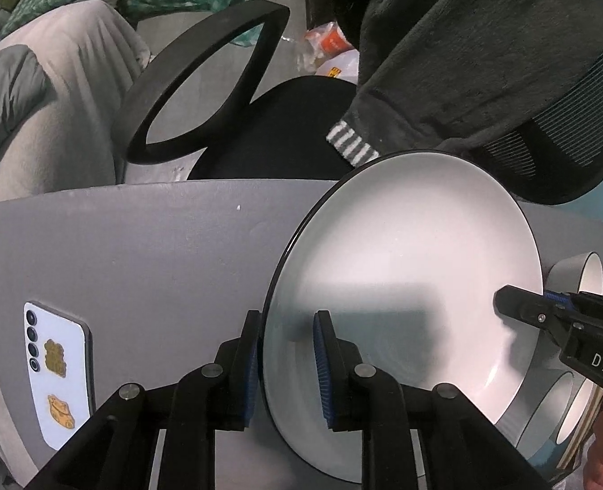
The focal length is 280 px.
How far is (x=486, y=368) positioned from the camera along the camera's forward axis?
12.2 cm

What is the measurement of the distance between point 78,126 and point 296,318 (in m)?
0.697

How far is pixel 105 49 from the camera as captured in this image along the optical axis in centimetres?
46.5

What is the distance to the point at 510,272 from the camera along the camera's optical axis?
0.404 feet

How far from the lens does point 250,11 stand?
21.8 centimetres

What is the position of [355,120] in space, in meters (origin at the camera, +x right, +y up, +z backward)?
(0.080, 0.178, -0.364)

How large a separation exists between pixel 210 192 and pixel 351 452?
15.2 cm

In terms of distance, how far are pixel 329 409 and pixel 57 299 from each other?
0.180 m

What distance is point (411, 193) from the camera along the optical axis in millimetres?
117

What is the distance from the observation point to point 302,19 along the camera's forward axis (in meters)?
0.831

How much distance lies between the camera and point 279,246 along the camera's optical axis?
15.1 centimetres

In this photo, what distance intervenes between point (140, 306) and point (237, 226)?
0.244 feet

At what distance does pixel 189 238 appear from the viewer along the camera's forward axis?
14.3 cm

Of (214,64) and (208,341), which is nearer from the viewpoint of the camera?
(208,341)

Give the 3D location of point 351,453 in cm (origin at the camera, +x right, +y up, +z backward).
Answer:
(2.4, -9.4, -9.8)

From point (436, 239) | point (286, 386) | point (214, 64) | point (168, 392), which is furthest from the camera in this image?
point (214, 64)

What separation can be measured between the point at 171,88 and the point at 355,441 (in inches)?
11.43

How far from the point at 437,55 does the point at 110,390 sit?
44.6 cm

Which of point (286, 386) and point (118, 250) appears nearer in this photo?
point (286, 386)

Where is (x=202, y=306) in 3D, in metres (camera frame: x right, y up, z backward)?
(-0.054, -0.034, -0.143)

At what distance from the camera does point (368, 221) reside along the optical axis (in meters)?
0.117

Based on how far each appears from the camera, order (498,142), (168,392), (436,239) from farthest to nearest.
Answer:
(498,142) → (436,239) → (168,392)

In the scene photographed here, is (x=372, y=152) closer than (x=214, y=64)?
Yes
